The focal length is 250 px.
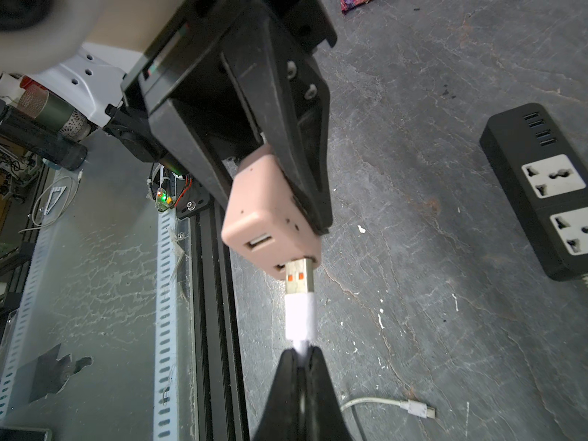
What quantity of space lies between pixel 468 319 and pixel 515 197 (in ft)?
0.392

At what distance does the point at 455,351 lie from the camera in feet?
0.734

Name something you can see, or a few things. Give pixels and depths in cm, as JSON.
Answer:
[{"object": "white USB-A plug", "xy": [300, 302], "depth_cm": 9.2}]

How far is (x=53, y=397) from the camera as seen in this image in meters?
0.403

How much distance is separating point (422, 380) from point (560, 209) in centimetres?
18.4

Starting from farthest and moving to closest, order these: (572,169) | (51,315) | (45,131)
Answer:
1. (45,131)
2. (51,315)
3. (572,169)

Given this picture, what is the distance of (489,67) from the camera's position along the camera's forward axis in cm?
30.2

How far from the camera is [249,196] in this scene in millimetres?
94

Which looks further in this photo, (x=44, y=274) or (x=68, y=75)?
(x=44, y=274)

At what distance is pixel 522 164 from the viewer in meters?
0.227

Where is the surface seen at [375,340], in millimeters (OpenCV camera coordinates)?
(84, 116, 253)

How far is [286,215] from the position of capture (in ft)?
0.306

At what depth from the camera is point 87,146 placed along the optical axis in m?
0.654

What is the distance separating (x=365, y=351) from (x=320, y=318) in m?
0.057

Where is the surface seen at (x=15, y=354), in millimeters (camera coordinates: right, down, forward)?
(-526, 236, 481)

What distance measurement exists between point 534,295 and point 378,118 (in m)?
0.252

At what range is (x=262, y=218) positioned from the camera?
0.282ft

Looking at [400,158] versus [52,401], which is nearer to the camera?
[400,158]
